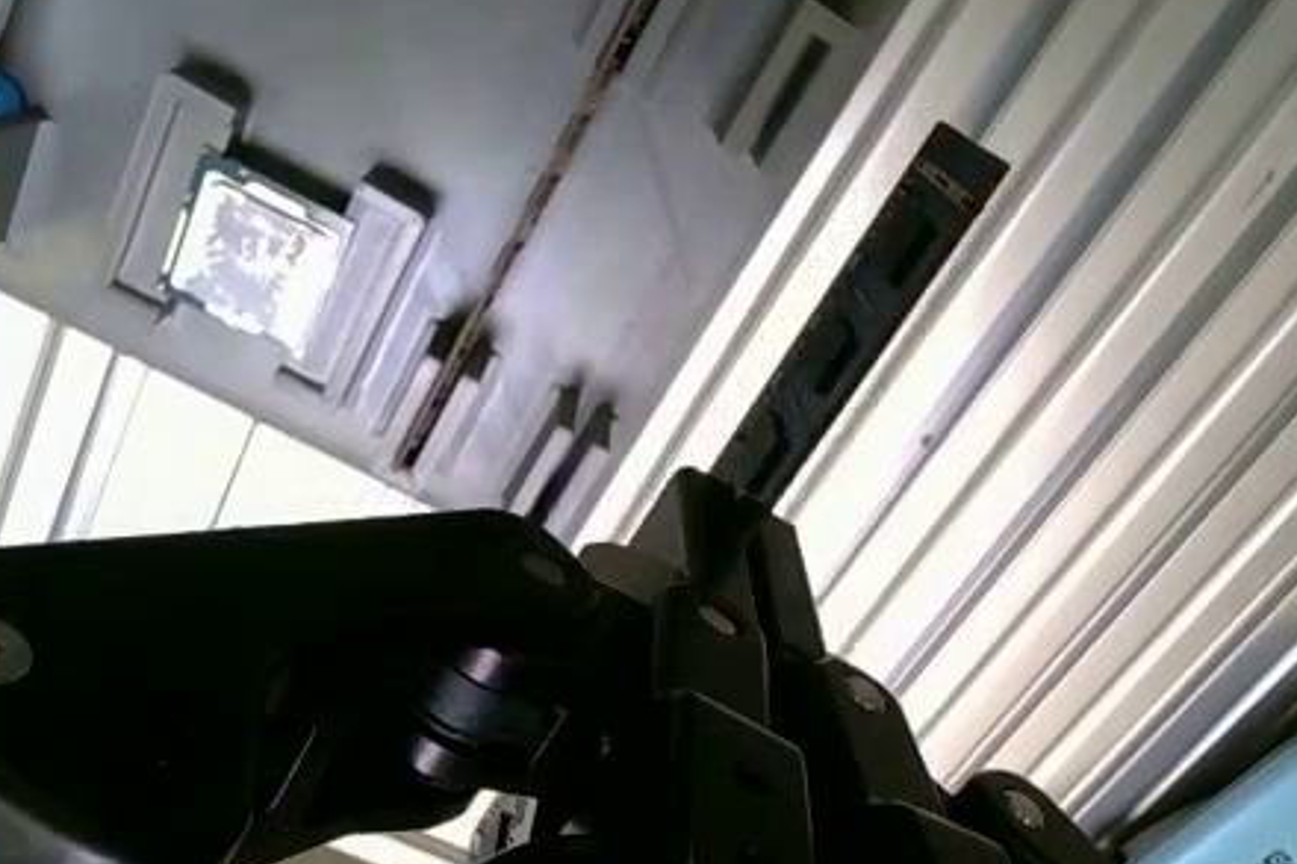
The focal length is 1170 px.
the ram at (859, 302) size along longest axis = 5.1 centimeters
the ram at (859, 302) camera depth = 14.2 centimeters
